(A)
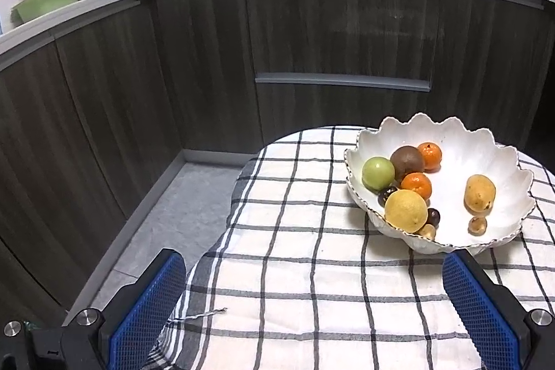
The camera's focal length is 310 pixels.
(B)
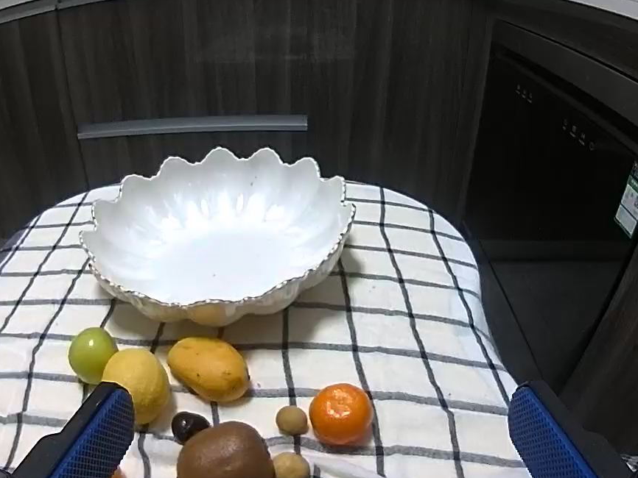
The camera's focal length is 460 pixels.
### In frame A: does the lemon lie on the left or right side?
right

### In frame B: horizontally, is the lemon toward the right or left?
left

